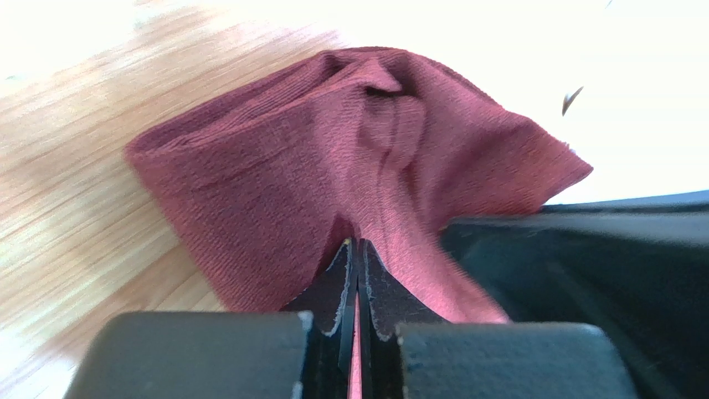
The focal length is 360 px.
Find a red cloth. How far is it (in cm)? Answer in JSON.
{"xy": [360, 144], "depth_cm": 11.7}
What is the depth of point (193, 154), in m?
0.086
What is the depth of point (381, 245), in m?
0.134
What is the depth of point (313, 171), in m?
0.105
